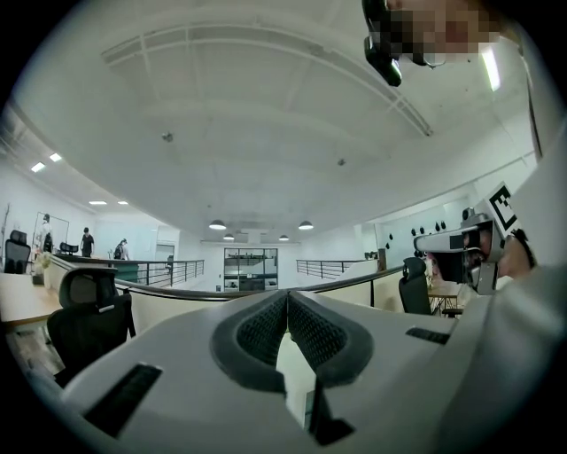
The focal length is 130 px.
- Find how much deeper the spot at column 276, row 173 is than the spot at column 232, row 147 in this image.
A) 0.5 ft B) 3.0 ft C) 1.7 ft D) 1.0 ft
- B) 3.0 ft
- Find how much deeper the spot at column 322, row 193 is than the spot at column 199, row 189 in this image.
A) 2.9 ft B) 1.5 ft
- A) 2.9 ft
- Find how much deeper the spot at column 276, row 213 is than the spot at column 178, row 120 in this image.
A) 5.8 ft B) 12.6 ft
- B) 12.6 ft
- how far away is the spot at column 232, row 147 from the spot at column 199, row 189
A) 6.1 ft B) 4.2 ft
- A) 6.1 ft
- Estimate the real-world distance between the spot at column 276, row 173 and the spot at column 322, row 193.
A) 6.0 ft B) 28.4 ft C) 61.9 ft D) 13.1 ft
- A) 6.0 ft
